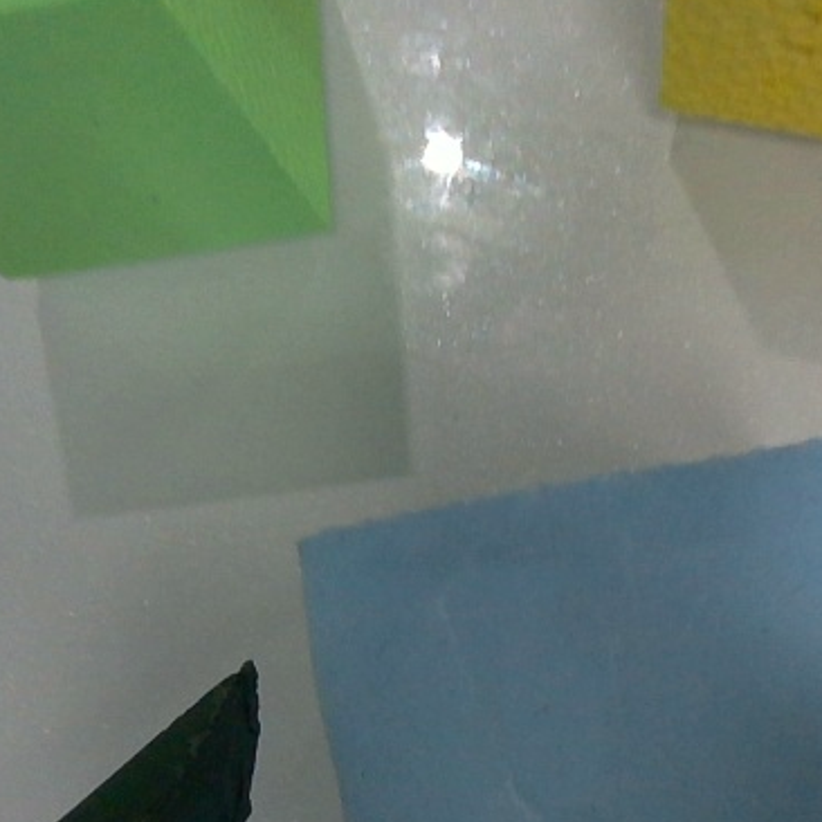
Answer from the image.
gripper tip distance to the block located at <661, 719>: 1.5cm.
